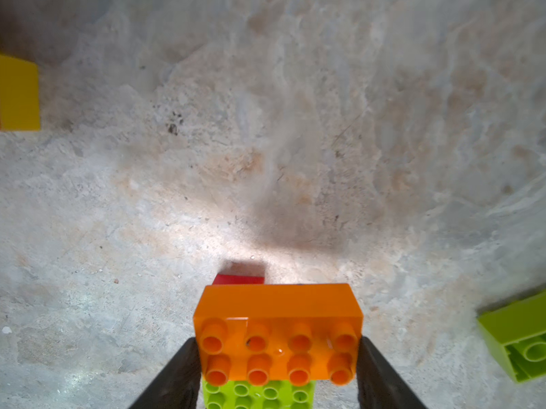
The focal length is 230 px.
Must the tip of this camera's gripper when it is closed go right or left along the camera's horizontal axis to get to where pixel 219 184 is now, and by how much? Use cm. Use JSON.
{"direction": "left", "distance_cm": 3.3}

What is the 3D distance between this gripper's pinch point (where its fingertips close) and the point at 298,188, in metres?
0.077

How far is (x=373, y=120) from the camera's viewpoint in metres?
0.121

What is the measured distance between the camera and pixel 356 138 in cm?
12.4

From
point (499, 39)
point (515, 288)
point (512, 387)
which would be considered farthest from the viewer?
point (512, 387)

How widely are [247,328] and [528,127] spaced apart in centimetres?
16.1

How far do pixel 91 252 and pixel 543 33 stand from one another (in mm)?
270

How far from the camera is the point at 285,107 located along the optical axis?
0.123 m

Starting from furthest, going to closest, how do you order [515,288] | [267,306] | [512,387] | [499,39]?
[512,387]
[515,288]
[499,39]
[267,306]

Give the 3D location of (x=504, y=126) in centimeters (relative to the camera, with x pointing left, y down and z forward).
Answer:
(-11.6, -3.6, 11.7)

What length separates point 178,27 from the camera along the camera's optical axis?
0.116 m

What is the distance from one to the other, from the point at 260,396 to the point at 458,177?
14.1 cm

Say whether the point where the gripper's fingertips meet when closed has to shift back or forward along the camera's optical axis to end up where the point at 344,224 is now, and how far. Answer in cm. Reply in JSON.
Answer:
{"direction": "forward", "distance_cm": 4.3}

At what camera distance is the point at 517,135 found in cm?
11.7

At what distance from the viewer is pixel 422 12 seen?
0.353 ft

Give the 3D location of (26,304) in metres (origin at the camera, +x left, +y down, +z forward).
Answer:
(0.190, 0.072, 0.173)

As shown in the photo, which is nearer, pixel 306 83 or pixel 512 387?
pixel 306 83

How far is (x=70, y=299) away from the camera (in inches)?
6.65

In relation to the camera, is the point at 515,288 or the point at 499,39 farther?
the point at 515,288

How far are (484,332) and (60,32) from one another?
28.2cm

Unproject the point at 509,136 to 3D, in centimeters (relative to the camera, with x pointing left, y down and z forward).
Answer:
(-12.0, -3.2, 11.8)

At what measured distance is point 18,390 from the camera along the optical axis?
0.204m

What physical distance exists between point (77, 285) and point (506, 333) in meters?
0.277

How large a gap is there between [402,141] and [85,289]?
228 mm

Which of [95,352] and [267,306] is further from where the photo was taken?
[95,352]

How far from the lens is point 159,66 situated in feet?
0.397

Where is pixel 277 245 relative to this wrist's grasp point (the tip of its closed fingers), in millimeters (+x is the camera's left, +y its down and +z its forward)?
(-2, -31, 51)
